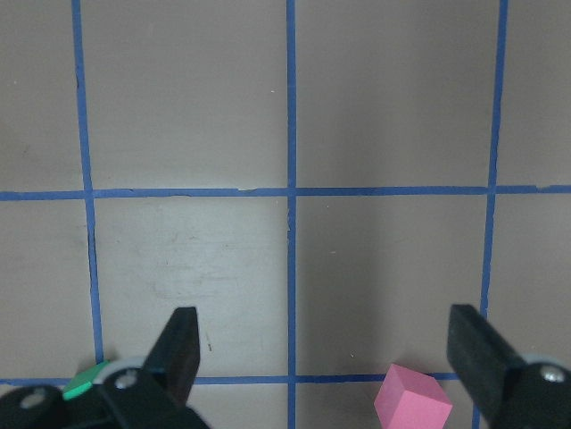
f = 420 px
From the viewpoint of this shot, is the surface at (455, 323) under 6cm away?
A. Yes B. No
B.
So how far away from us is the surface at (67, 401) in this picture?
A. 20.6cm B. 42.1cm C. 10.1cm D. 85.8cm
C.
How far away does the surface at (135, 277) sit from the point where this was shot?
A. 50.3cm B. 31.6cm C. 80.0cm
A.
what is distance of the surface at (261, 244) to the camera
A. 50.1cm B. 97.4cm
A.
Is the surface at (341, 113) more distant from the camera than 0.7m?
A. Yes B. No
B.
